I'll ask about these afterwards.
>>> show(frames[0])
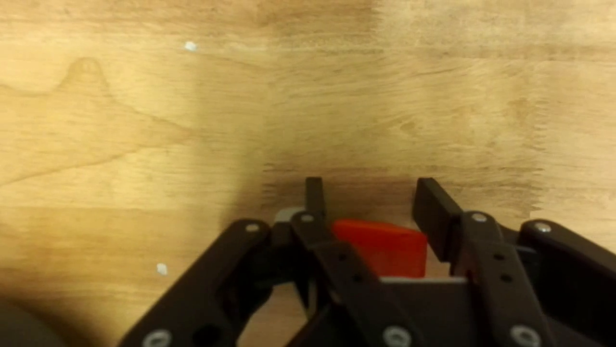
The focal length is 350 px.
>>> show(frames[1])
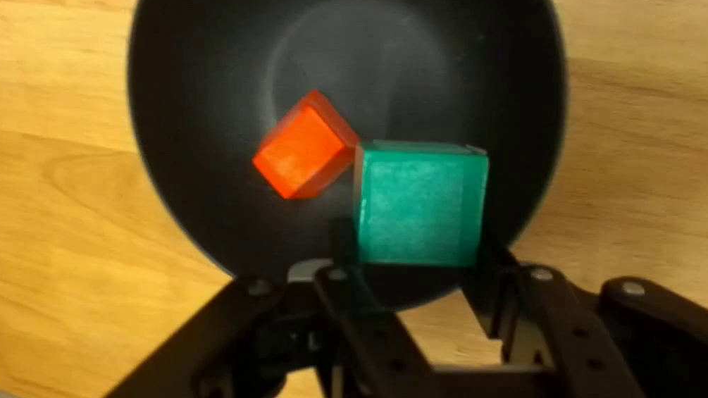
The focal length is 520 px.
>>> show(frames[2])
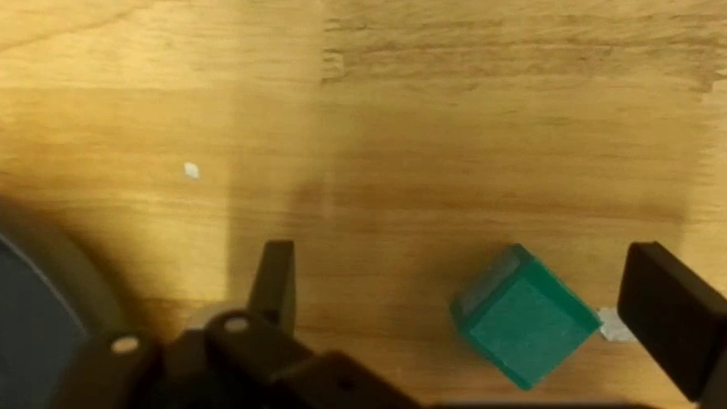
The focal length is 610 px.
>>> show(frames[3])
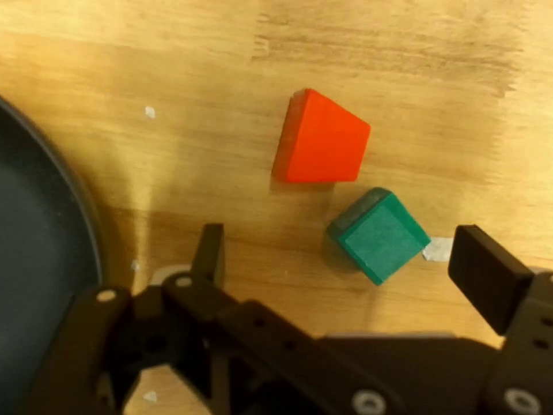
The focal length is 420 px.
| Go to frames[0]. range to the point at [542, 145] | 0.171 metres |
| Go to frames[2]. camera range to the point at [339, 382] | 0.090 metres |
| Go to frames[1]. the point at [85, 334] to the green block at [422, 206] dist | 0.313 metres |
